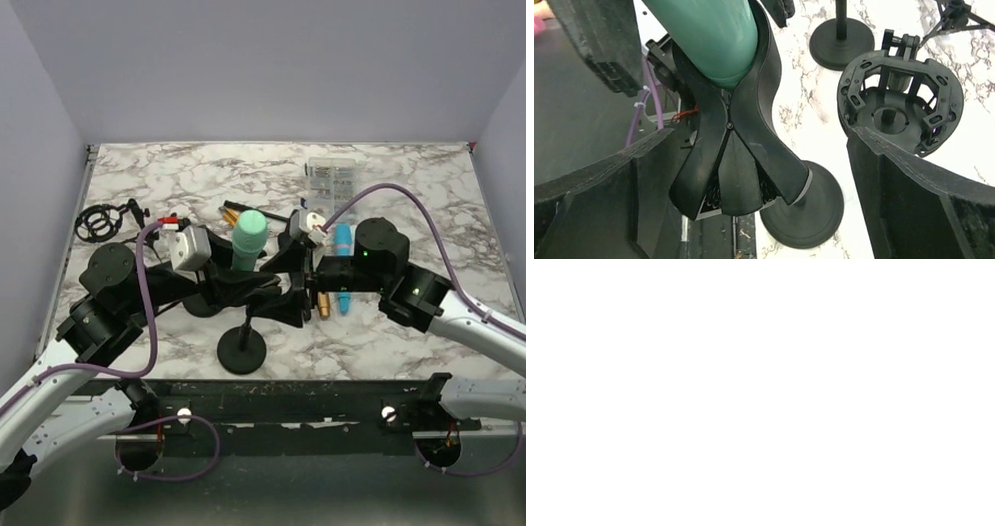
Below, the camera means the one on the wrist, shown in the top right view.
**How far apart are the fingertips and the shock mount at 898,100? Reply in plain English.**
It measures 0.207 m.

